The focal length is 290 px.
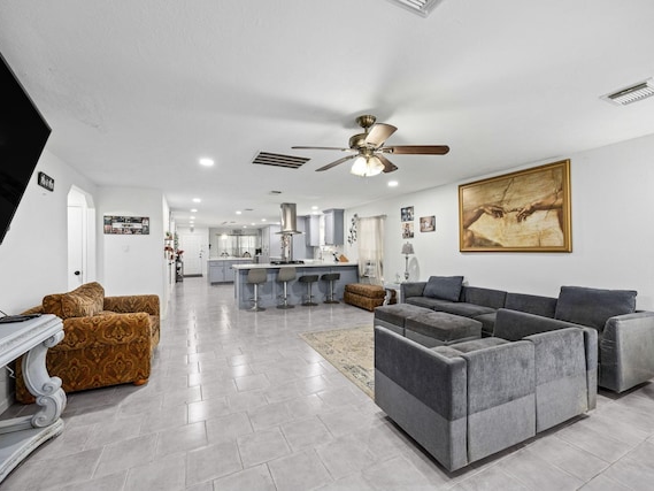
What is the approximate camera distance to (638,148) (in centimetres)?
317

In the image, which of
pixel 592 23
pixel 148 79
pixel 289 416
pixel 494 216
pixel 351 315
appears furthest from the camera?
pixel 351 315

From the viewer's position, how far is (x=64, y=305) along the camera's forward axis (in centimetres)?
276

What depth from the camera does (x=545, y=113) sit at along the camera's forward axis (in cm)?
259

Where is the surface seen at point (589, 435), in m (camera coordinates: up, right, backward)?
(-1.39, 1.92, -2.14)

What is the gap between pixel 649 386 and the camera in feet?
9.52

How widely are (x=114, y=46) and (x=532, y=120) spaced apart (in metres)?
3.31

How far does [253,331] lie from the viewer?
490cm

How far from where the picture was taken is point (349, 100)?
2282mm

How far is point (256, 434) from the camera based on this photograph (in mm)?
2169

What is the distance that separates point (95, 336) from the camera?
272cm

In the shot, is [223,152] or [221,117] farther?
[223,152]

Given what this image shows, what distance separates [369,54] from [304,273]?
19.6 feet

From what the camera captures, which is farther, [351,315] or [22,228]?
[351,315]

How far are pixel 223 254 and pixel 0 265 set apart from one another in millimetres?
12441

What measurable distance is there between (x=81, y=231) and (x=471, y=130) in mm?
6112

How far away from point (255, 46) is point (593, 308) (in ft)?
13.3

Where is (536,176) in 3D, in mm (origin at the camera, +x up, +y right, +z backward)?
(949, 2884, -4040)

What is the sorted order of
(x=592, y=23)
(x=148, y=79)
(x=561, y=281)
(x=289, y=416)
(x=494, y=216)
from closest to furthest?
(x=592, y=23)
(x=148, y=79)
(x=289, y=416)
(x=561, y=281)
(x=494, y=216)

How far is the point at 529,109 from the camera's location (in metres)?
2.51

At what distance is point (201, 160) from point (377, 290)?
4.42 m

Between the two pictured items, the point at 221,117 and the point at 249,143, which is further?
the point at 249,143

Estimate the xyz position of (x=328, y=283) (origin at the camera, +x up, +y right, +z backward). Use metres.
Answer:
(-1.01, 0.02, -7.66)
